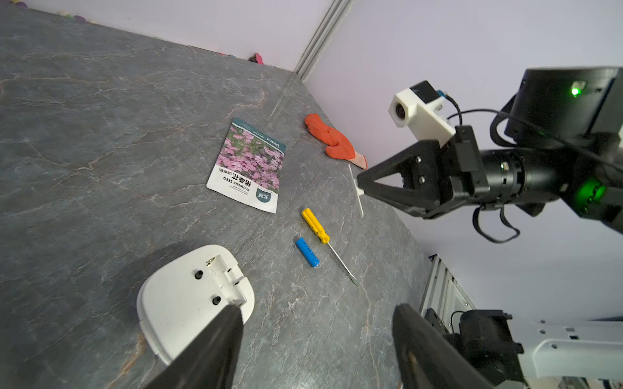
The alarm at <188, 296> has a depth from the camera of two hundred two millimetres.
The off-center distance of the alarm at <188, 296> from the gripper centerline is one hundred sixteen millimetres left.
